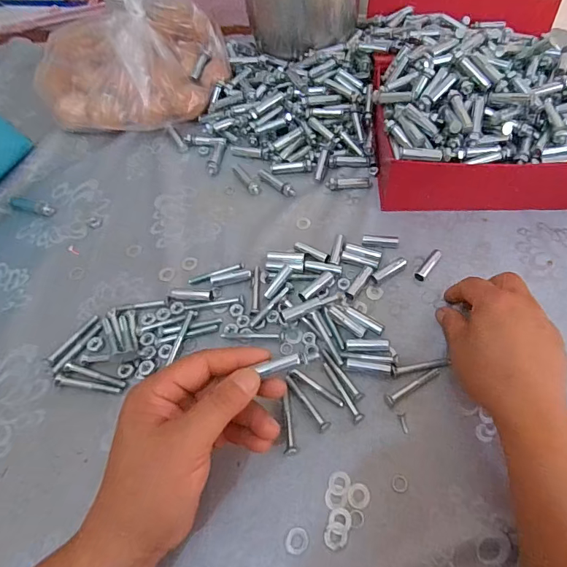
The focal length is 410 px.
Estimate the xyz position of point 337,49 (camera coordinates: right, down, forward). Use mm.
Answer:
(77, -327, 535)

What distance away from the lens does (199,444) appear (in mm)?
255

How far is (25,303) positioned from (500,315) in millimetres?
433

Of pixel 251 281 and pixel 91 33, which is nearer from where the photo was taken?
pixel 251 281

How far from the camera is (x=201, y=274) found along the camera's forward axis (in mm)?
428

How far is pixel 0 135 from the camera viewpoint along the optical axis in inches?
20.26

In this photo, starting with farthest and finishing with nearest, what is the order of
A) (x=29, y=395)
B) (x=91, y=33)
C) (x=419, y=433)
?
(x=91, y=33) > (x=29, y=395) > (x=419, y=433)

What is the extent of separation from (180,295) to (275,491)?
19.6cm

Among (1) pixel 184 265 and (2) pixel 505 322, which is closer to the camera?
(2) pixel 505 322

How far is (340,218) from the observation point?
45.2 centimetres

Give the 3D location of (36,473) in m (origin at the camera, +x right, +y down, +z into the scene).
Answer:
(-0.183, 0.142, 0.350)

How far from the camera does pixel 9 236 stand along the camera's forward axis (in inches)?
18.92

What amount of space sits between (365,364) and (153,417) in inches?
6.97

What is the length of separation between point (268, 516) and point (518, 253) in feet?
1.124

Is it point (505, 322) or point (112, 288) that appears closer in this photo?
point (505, 322)

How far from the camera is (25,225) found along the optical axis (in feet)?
1.597

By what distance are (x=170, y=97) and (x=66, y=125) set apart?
0.145 m

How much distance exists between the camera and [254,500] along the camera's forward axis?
32.2 centimetres

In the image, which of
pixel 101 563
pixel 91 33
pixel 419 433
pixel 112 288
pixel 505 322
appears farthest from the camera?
pixel 91 33

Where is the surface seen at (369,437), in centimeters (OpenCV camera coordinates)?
(7.2, 12.2, 33.2)

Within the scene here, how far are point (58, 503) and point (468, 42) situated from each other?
22.57 inches

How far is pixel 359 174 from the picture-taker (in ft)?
1.589

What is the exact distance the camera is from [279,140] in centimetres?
50.1
